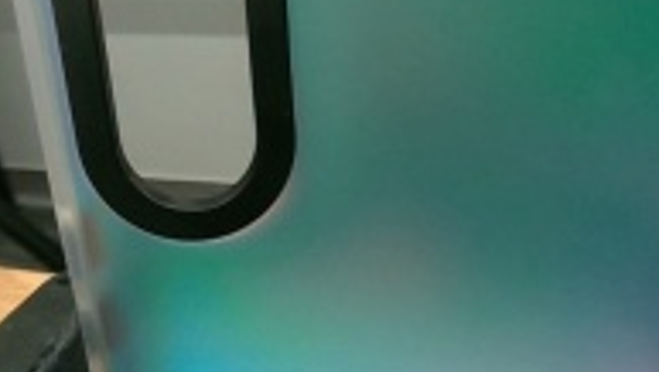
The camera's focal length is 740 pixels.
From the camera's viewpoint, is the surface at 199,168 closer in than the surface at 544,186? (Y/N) N.
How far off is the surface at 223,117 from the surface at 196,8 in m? 0.23
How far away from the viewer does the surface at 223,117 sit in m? 1.54
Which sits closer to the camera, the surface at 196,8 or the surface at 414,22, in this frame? surface at 414,22
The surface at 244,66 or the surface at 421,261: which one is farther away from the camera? surface at 244,66
